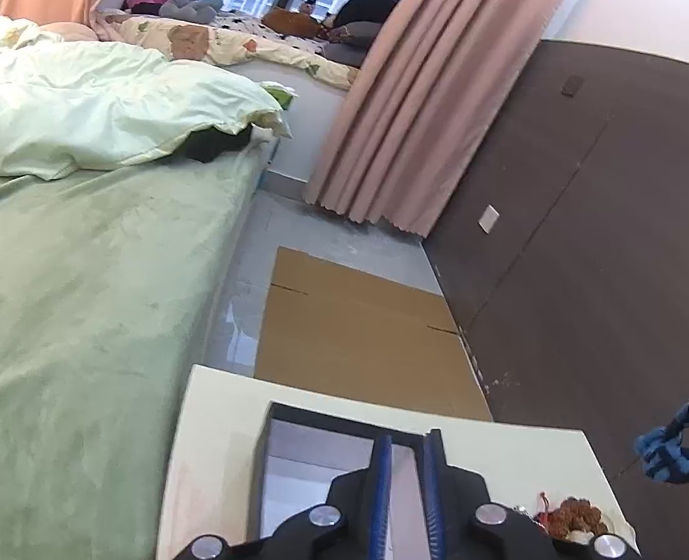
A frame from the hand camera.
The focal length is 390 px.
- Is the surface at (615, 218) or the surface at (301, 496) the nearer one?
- the surface at (301, 496)
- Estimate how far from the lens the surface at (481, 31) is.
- 126 cm
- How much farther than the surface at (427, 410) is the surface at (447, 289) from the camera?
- 56 cm
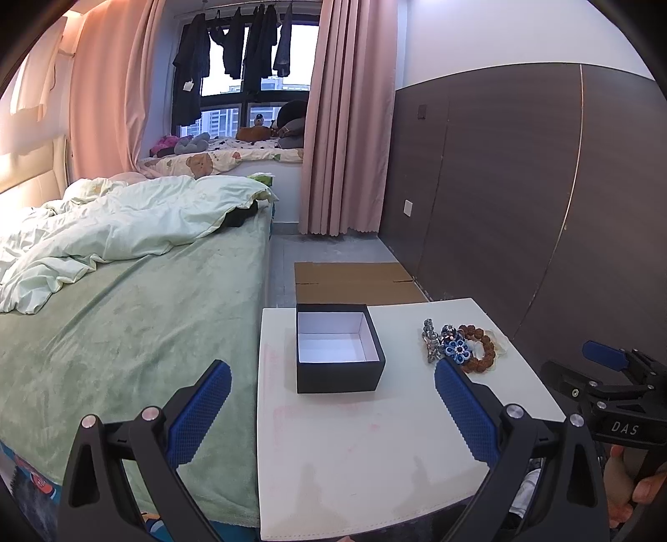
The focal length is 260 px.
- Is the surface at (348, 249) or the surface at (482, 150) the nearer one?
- the surface at (482, 150)
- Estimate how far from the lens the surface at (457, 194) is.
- 103 cm
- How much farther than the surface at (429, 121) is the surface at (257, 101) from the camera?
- 92 cm
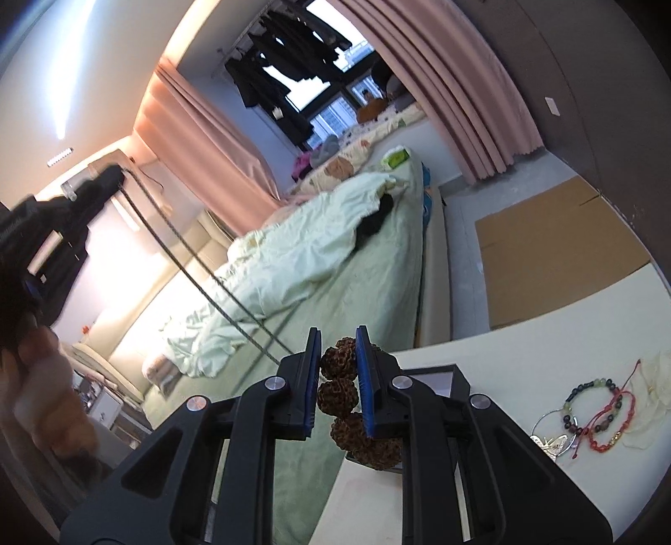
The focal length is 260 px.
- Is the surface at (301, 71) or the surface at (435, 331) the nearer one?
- the surface at (435, 331)
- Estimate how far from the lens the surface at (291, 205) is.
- 193 cm
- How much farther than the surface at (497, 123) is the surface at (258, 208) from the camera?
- 107 cm
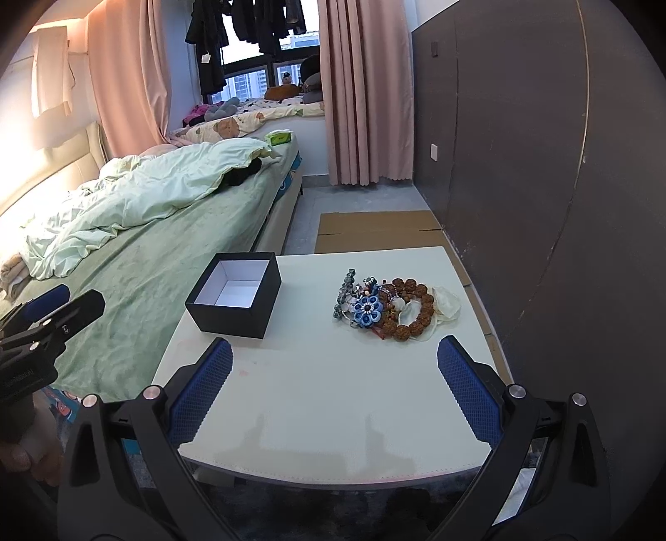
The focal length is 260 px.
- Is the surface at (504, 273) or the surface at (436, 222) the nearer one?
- the surface at (504, 273)
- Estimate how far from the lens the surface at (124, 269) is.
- 49 cm
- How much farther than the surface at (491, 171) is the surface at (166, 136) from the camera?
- 76 cm
